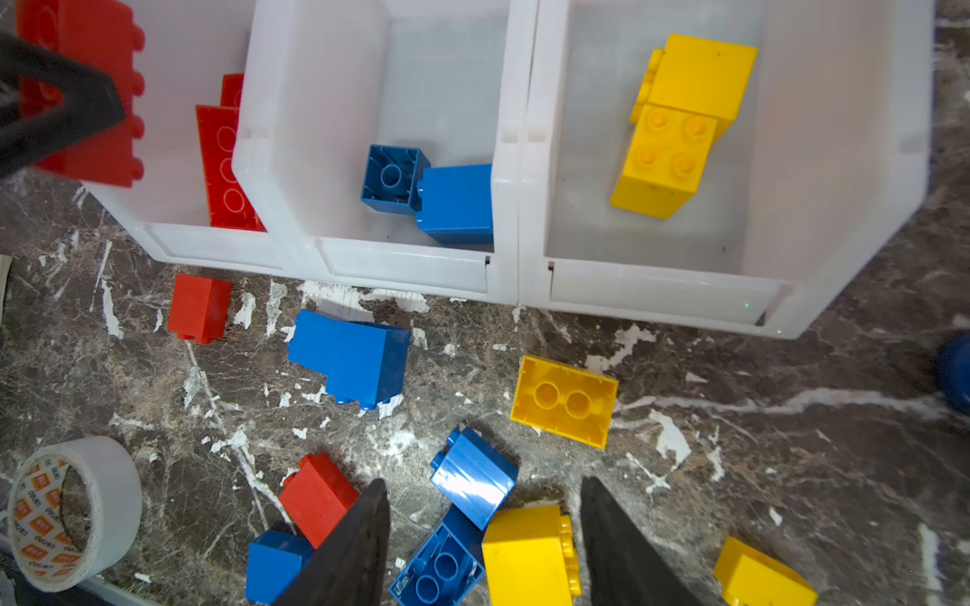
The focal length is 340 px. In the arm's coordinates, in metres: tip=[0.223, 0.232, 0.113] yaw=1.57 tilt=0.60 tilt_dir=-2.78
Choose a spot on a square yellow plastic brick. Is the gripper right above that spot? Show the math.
Square yellow plastic brick: pixel (564, 402)
Going straight down, the gripper lands at: (517, 424)
Offset right in the image ~ 0.024 m
Offset up in the image ~ 0.011 m
Image right, in the arm's axes = (cos(yaw), sin(yaw)) = (cos(1.57), sin(1.57)) = (0.001, 1.000)
Image up, in the arm's axes = (-sin(yaw), cos(yaw)) = (-1.000, 0.001)
Move = offset right * image right + offset up * image up = 0.024 * (0.001, 1.000) + 0.011 * (-1.000, 0.001) = (-0.011, 0.024) m
Target = tip + move = (0.223, 0.232) + (-0.011, 0.024) = (0.212, 0.256) m
Length of the move = sqrt((-0.011)**2 + 0.024**2) = 0.026 m
Lined up (within 0.02 m)? 0.026 >= 0.02, so no
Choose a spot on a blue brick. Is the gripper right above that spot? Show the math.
Blue brick: pixel (442, 573)
Going straight down, the gripper lands at: (517, 424)
Offset right in the image ~ -0.040 m
Offset up in the image ~ -0.075 m
Image right, in the arm's axes = (cos(yaw), sin(yaw)) = (cos(1.57), sin(1.57)) = (0.001, 1.000)
Image up, in the arm's axes = (-sin(yaw), cos(yaw)) = (-1.000, 0.001)
Move = offset right * image right + offset up * image up = -0.040 * (0.001, 1.000) + (-0.075) * (-1.000, 0.001) = (0.075, -0.040) m
Target = tip + move = (0.223, 0.232) + (0.075, -0.040) = (0.298, 0.192) m
Length of the move = sqrt(0.075**2 + (-0.040)**2) = 0.085 m
Lined up (within 0.02 m)? 0.085 >= 0.02, so no
